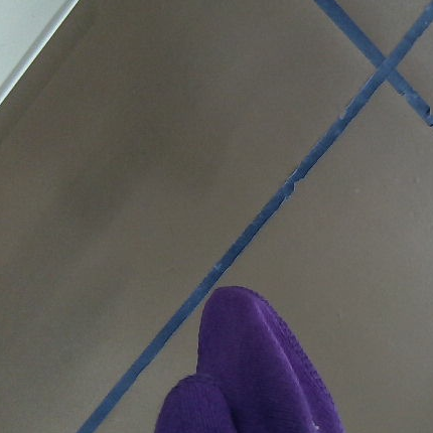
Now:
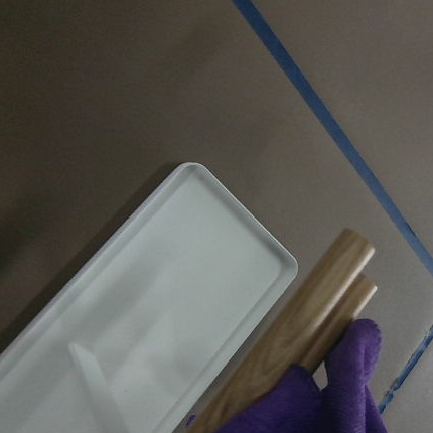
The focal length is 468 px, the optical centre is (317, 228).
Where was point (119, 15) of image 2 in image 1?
out of view
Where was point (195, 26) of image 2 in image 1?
out of view
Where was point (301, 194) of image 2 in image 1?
out of view
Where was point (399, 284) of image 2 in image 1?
[282, 33]
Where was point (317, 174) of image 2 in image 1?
out of view
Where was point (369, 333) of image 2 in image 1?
moved
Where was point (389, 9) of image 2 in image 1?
out of view
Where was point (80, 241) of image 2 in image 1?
out of view
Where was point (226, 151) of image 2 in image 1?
out of view
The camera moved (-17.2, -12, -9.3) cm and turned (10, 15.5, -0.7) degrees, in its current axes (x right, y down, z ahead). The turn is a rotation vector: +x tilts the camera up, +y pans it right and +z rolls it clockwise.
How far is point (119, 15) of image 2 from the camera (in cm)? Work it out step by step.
Same point in image 1: out of view, so can't triangulate
Depth by eye ≈ 24.1 cm
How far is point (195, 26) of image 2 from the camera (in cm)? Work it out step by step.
Same point in image 1: out of view, so can't triangulate
Depth by eye ≈ 26.3 cm
